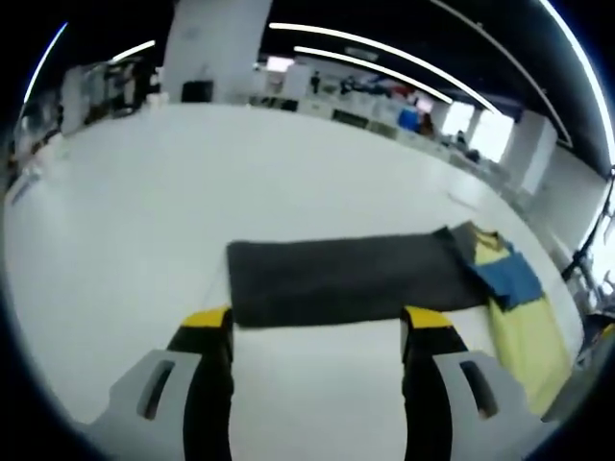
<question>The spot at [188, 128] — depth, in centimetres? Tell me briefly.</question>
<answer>The spot at [188, 128] lies at roughly 46.6 centimetres from the camera.</answer>
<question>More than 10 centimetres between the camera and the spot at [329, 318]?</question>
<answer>yes</answer>
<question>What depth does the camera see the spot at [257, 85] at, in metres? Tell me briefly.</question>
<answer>From the lens, the spot at [257, 85] is about 1.913 metres away.</answer>
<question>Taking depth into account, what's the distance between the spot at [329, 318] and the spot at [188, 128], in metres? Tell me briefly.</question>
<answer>As the crow flies, the spot at [329, 318] to the spot at [188, 128] is 0.611 metres.</answer>
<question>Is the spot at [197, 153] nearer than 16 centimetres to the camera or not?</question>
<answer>no</answer>
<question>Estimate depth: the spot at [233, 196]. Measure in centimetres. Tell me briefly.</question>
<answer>Seen from the camera, the spot at [233, 196] lies at a depth of 25.4 centimetres.</answer>
